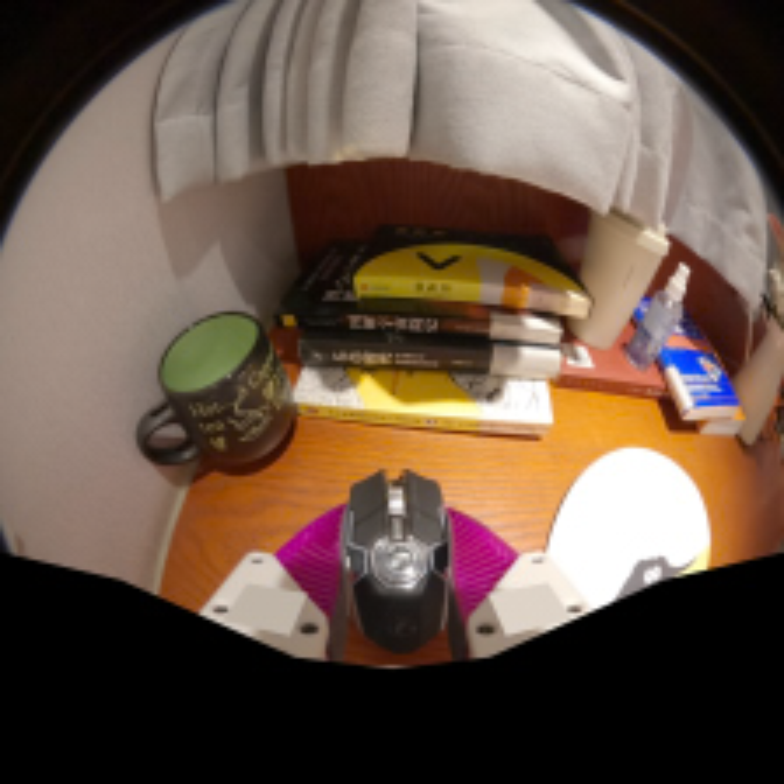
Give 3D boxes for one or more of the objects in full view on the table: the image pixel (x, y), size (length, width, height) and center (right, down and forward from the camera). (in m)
black mug: [225, 383], [0.116, 0.083, 0.099], [-0.124, 0.022, 0.197] m

